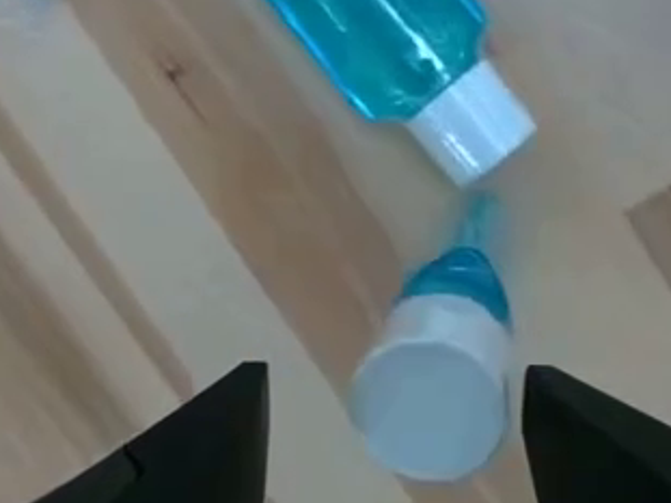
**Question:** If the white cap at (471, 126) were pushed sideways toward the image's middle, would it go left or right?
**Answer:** left

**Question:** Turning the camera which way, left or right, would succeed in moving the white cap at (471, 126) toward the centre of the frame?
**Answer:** right

